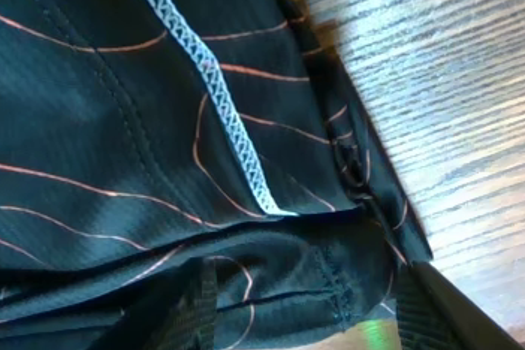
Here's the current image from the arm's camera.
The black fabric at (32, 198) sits 2.7 inches from the gripper's fingertips.
